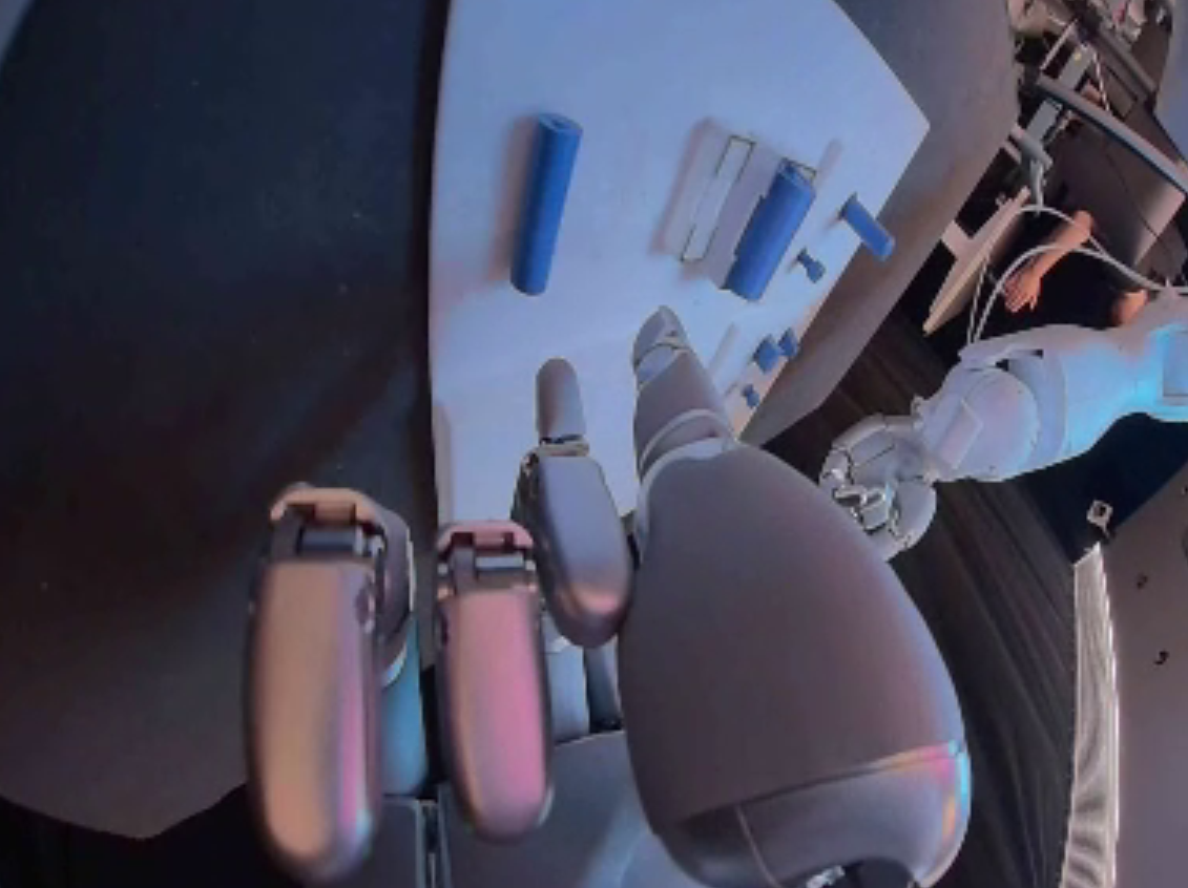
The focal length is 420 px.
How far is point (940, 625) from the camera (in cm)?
115.6
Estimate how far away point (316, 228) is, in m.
0.089
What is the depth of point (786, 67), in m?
0.154
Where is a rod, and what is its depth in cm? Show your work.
Location: (546, 199)
Edges: (527, 295), (559, 118)
Size in pixels = √((559 - 527)² + (295 - 118)²) = 180 px
Physical size ≈ 4.9 cm
Distance from the camera = focal length × physical size / size in pixels = 420 × 4.9 / 180 = 11.4 cm
